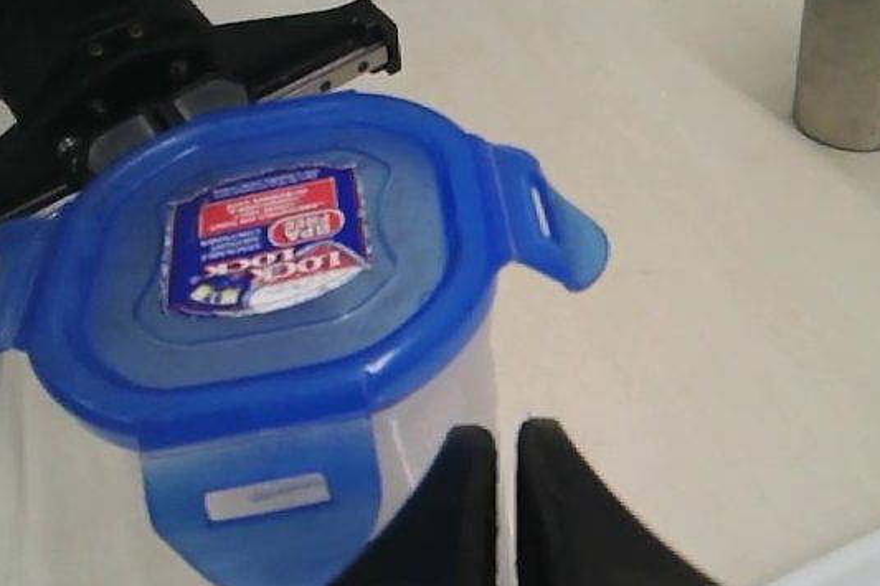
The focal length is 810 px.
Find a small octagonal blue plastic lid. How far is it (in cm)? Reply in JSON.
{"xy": [278, 268], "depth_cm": 14.3}
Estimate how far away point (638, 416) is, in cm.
31.4
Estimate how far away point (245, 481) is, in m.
0.13
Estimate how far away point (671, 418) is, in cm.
31.2
